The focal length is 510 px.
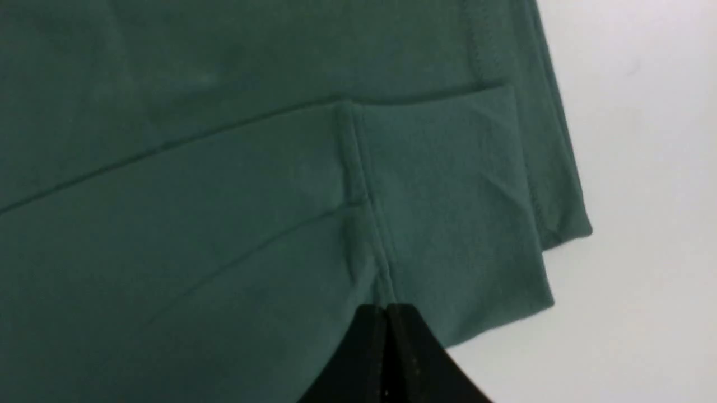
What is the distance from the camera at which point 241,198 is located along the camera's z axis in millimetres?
193

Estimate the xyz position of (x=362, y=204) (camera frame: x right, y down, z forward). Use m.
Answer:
(-0.003, -0.003, 0.193)

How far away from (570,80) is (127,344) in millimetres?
199

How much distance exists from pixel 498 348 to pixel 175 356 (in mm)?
131

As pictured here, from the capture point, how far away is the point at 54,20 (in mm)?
180

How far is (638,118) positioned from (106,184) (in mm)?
200

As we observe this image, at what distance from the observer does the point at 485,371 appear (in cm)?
20.9

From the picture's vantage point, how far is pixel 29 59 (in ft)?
0.599

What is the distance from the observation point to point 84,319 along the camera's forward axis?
0.202 metres

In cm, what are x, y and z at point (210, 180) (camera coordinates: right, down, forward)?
(-6.0, -1.1, 19.1)

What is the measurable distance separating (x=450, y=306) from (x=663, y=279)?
8.5cm

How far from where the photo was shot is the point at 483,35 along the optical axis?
0.598 feet

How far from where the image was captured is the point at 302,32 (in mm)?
181

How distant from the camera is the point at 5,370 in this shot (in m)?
0.208

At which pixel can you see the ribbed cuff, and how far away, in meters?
[454,207], 0.194 meters
